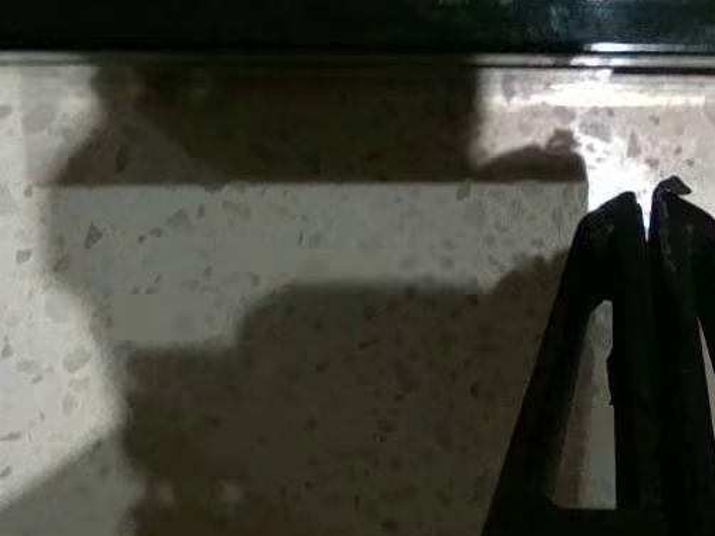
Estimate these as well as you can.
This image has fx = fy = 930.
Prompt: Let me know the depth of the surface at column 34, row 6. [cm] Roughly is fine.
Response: That's 13 cm.

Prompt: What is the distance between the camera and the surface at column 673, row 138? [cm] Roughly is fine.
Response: 18 cm from the camera.

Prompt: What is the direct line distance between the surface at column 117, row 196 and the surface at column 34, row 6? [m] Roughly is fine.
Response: About 0.07 m apart.

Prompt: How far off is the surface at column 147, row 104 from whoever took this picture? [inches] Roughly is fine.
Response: It's 8 in away.

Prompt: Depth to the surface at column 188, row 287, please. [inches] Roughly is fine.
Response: I'd estimate 8 in.

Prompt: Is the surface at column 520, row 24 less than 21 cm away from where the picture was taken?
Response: yep

